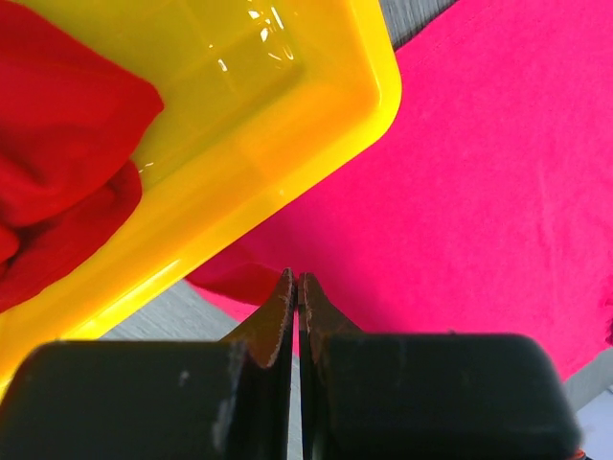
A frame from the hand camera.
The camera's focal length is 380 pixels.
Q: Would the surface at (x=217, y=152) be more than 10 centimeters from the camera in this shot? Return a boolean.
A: true
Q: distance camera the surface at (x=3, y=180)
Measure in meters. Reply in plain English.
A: The range from the camera to the surface at (x=3, y=180) is 0.126 meters.
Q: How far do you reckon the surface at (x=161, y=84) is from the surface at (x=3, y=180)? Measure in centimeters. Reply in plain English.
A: The 3D distance between the surface at (x=161, y=84) and the surface at (x=3, y=180) comes to 7.1 centimeters.
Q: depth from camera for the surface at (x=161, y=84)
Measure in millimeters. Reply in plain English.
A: Measured from the camera, the surface at (x=161, y=84) is 162 millimeters away.
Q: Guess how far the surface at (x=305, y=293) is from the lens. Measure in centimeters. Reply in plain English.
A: The distance from the camera to the surface at (x=305, y=293) is 11.5 centimeters.
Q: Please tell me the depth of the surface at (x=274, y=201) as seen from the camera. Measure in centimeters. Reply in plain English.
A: In this image, the depth of the surface at (x=274, y=201) is roughly 14.2 centimeters.
